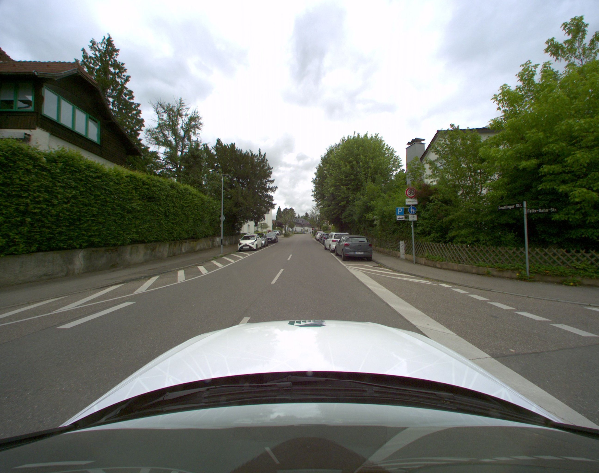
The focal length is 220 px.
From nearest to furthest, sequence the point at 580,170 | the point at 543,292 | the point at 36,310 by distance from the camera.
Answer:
the point at 36,310
the point at 543,292
the point at 580,170

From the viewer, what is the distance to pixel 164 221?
13.3 metres

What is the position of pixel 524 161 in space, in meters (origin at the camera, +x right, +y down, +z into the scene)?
(7.15, -2.35, 7.25)

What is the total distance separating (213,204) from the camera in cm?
2044

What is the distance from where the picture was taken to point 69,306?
5401 millimetres

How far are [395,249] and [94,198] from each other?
15.9 m

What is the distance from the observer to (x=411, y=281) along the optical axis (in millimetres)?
7672

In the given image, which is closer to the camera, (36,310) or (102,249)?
(36,310)

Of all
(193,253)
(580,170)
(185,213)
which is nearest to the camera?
(580,170)

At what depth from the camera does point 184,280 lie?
8.30m

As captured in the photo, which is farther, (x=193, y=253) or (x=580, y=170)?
(x=193, y=253)

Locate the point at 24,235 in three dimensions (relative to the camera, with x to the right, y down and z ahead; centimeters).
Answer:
(-920, 1, 737)

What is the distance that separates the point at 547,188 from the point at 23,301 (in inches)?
634

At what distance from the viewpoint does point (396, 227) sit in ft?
47.8

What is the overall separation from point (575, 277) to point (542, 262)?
0.97 metres

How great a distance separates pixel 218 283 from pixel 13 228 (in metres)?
6.72

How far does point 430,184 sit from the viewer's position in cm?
1220

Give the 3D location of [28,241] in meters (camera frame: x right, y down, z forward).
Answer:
(-9.23, 0.21, 7.52)

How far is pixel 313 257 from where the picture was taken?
48.0 feet

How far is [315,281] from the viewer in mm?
7570

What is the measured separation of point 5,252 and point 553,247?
19024 millimetres

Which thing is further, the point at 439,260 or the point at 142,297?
the point at 439,260

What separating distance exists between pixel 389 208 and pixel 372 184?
28.5ft
